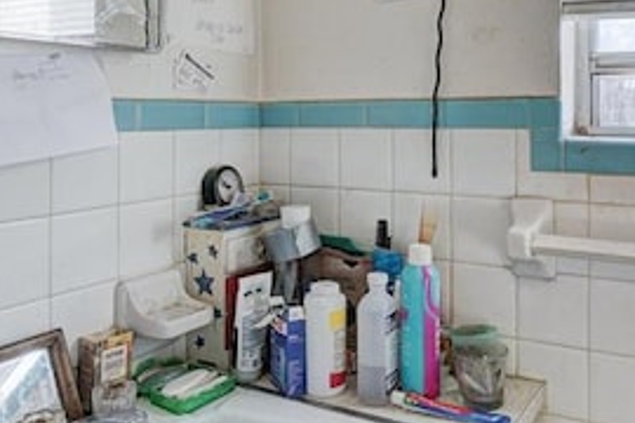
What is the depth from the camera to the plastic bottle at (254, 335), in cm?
114.6
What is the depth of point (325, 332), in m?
1.078
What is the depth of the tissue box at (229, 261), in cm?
117.9
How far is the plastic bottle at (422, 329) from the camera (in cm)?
108.5
